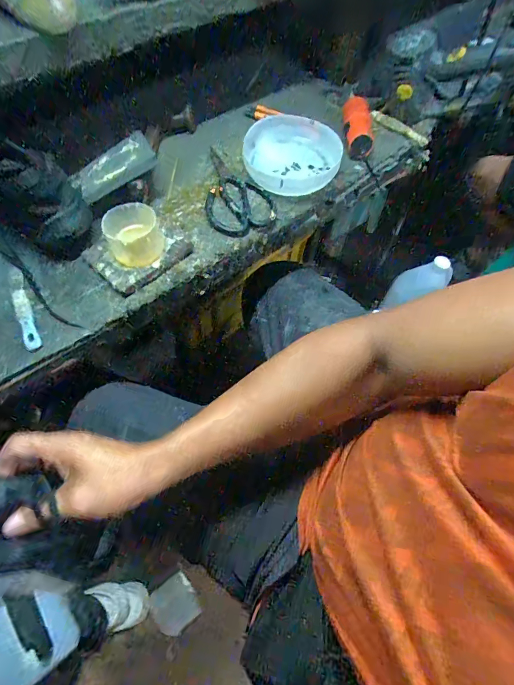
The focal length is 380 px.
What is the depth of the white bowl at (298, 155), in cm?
59.3
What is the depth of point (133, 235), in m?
0.47
